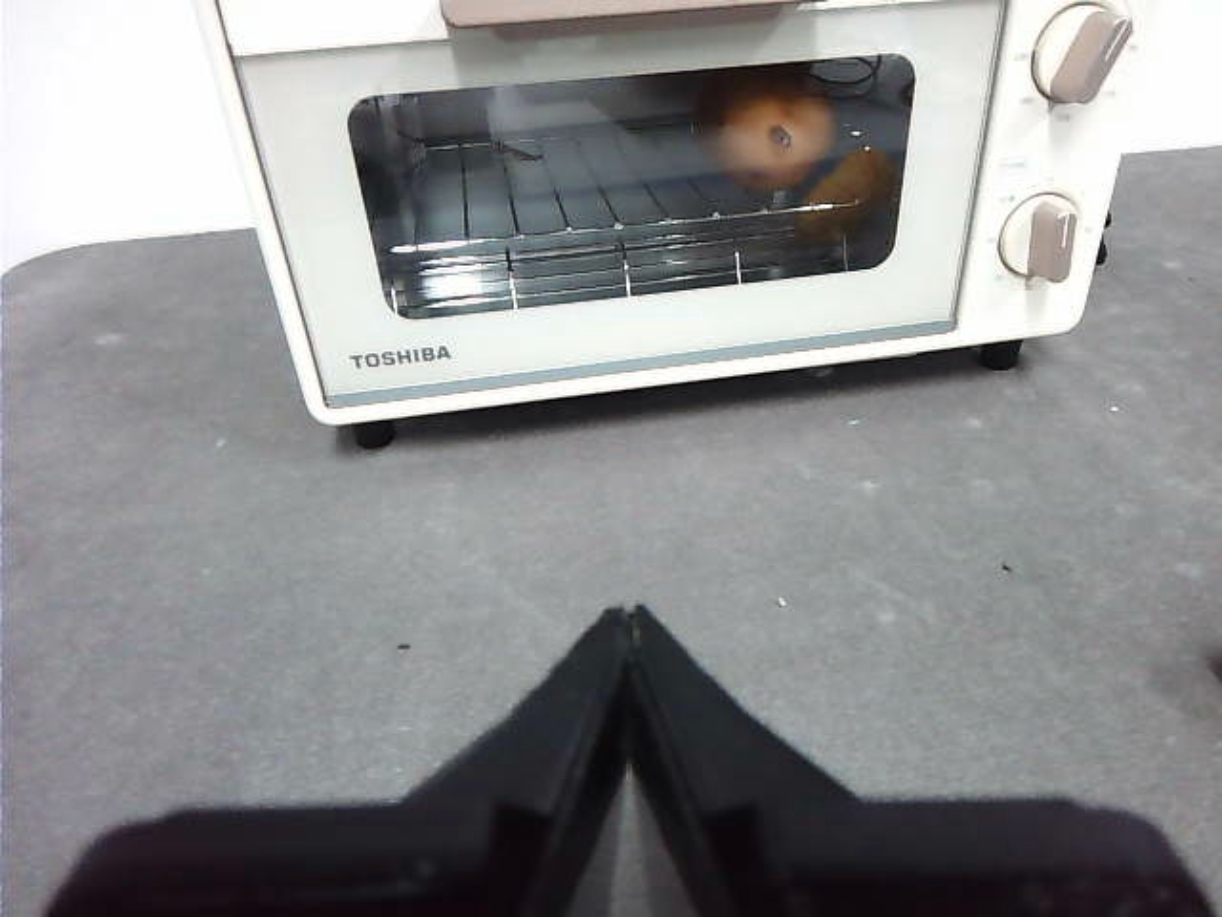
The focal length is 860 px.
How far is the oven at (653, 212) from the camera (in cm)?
35.6
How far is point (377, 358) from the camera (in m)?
0.367
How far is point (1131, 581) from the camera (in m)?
0.309
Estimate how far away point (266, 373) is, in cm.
48.3
